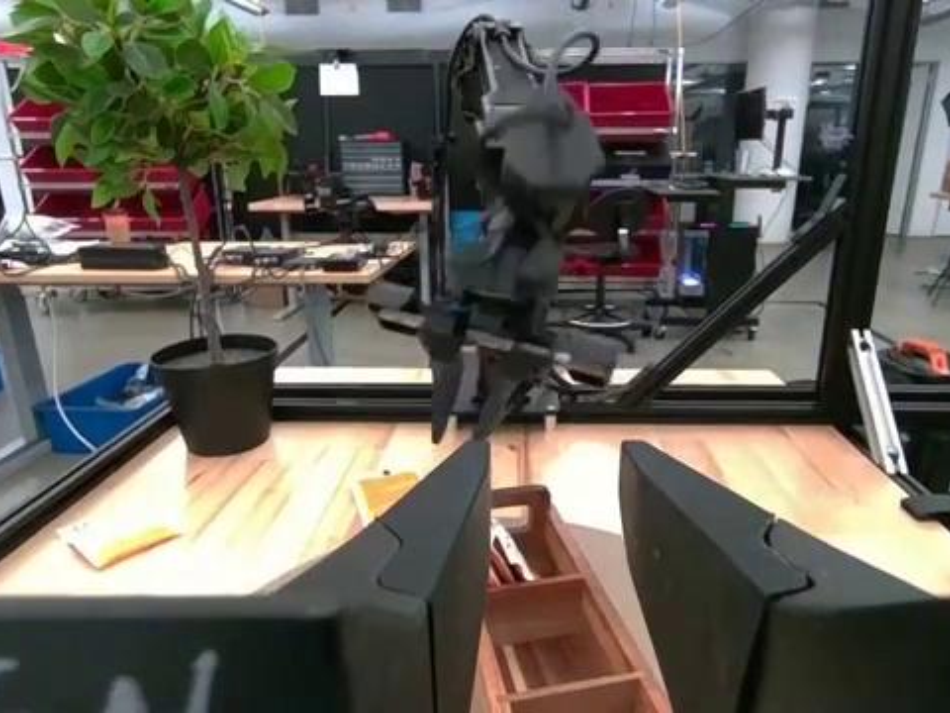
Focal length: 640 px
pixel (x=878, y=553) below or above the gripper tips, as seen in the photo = below
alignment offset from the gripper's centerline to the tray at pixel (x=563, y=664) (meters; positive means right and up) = (0.025, -0.228)
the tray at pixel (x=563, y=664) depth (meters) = 0.360
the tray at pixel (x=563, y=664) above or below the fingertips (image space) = below
